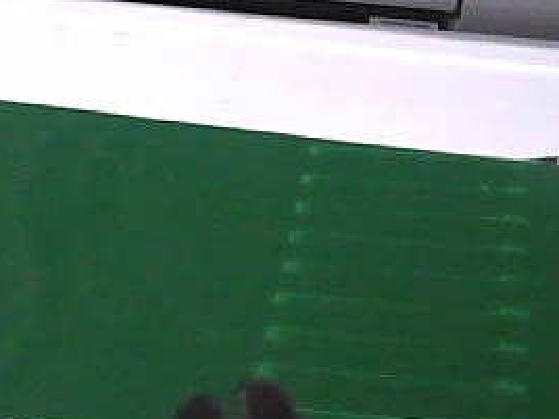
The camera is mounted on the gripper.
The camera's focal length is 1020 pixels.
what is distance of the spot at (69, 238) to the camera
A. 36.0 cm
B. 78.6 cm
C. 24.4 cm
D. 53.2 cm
A
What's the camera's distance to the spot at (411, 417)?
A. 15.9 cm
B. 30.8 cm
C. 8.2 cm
B
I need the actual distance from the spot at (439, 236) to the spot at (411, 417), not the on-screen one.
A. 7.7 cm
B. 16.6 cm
A
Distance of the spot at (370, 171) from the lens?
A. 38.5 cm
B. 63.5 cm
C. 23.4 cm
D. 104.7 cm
A
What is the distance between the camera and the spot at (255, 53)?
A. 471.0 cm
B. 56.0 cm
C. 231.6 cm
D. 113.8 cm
B
